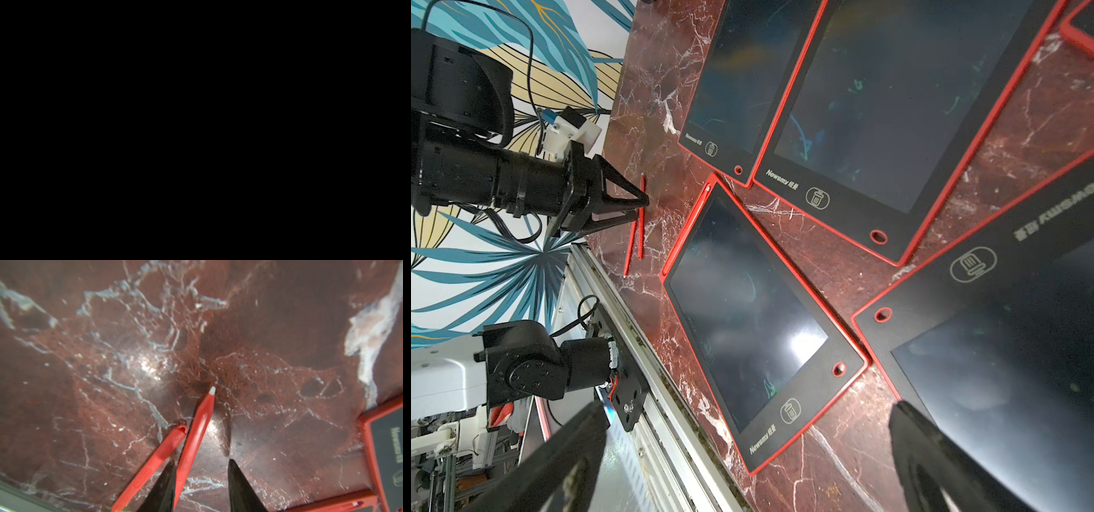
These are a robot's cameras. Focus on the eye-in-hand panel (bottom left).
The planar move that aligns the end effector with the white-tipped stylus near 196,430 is 0.1 inches left and 1.1 inches up.
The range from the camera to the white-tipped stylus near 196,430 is 3.4 inches.
